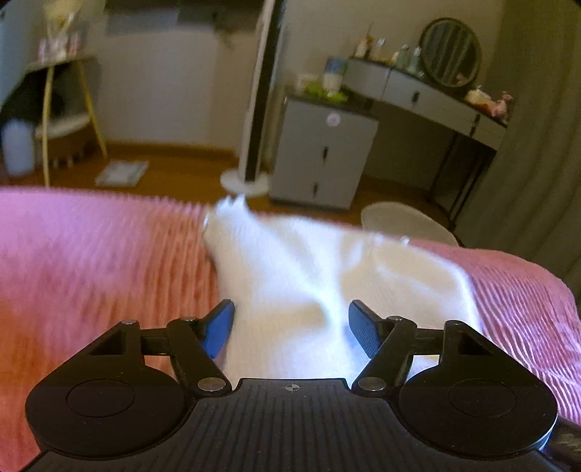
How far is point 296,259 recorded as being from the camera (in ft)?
0.68

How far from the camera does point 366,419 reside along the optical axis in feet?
0.16

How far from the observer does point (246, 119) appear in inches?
46.47

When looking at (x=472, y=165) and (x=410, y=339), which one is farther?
(x=472, y=165)

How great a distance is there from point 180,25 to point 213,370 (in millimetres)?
1636

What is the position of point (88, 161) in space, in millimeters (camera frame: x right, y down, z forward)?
(-1271, -507, 1308)

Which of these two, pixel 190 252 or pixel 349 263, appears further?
pixel 190 252

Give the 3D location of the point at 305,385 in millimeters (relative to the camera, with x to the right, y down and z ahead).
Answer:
(4, 36, 62)

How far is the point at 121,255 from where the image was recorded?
0.22 m

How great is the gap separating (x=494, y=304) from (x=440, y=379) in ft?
1.03

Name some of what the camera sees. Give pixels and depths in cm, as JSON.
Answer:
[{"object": "pink ribbed bedspread", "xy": [91, 254], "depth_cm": 21.0}]

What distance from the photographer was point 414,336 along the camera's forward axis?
0.09m

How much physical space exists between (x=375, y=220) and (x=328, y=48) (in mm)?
931

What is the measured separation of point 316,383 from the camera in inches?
2.46

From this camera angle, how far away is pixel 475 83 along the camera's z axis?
1.16 m

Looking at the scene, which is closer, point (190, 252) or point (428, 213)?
point (190, 252)

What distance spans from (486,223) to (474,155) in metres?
0.42

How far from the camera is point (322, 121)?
1024 mm
